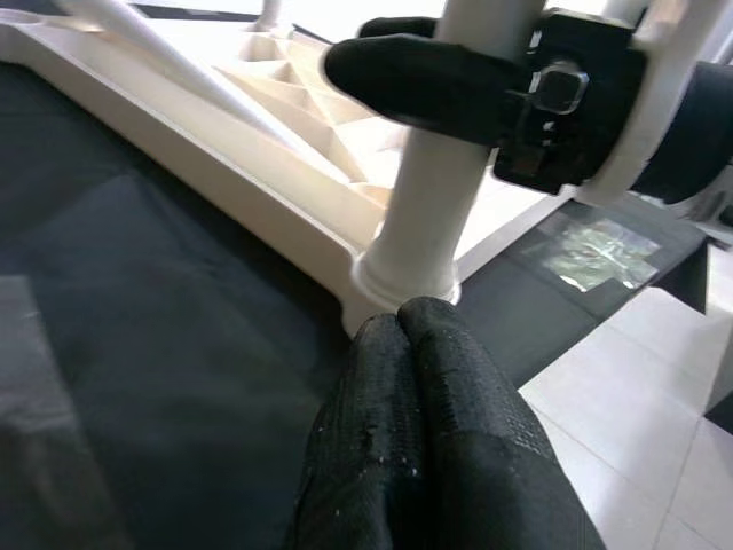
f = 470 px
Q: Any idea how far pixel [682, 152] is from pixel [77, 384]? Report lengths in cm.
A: 23.1cm
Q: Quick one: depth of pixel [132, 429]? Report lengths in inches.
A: 6.9in
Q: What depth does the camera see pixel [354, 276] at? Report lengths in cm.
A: 20.4cm
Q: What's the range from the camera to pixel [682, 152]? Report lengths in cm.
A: 14.4cm
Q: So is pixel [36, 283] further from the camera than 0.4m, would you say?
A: no
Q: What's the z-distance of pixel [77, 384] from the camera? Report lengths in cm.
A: 18.3cm
